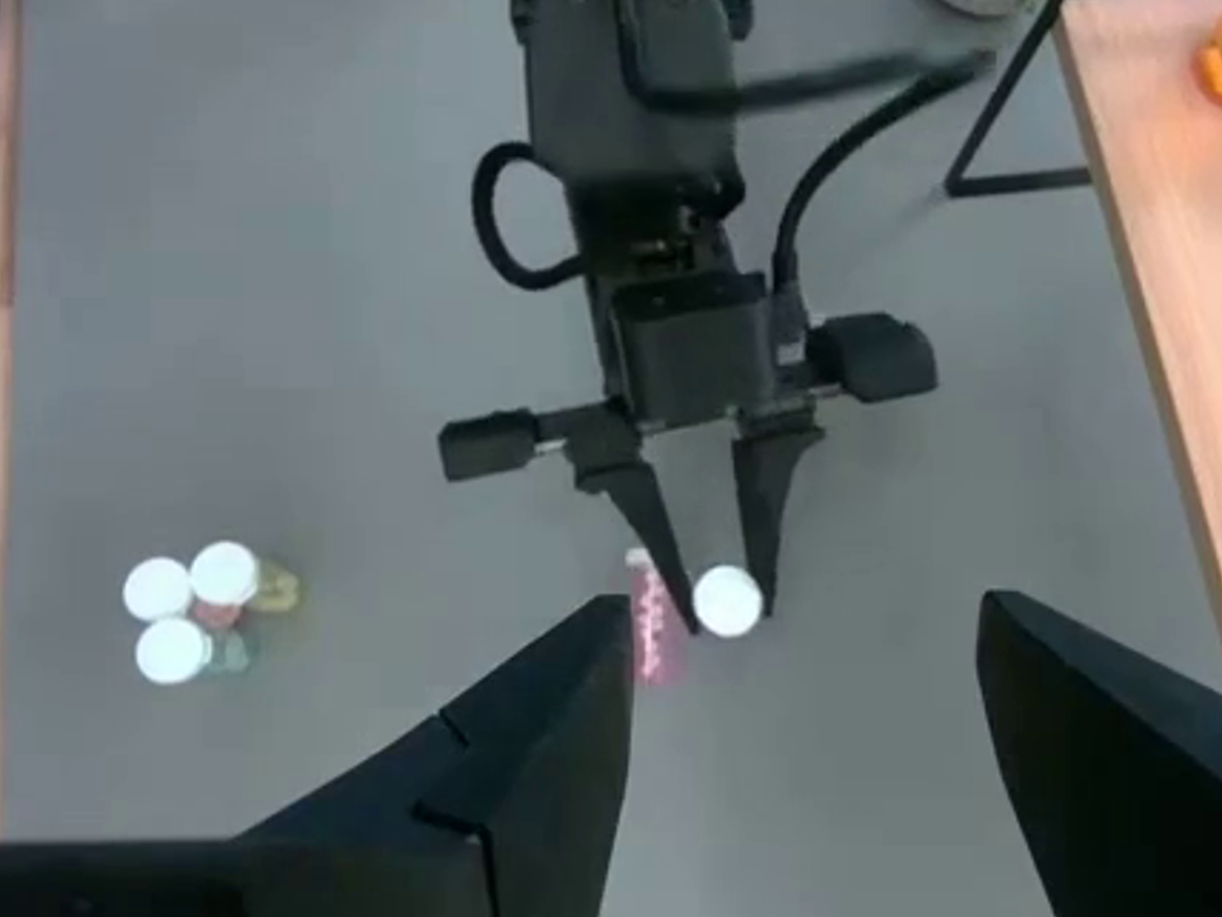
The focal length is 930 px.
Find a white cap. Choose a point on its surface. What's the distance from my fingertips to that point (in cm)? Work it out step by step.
Where the fingertips would meet: at (827, 647), depth ≈ 10.9 cm
White cap: at (178, 647), depth ≈ 38.2 cm
Ahead = object depth - fingertip depth = 38.2 - 10.9 = 27.3 cm
Right of the fingertips ≈ -24.2 cm
Down from the fingertips ≈ 4.7 cm
Straight-line distance = sqrt(ahead^2 + right^2 + down^2) = sqrt(27.3^2 + (-24.2)^2 + 4.7^2) = 36.8 cm
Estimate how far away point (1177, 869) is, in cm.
7.0
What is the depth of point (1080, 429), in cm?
50.0
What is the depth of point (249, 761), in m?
0.427
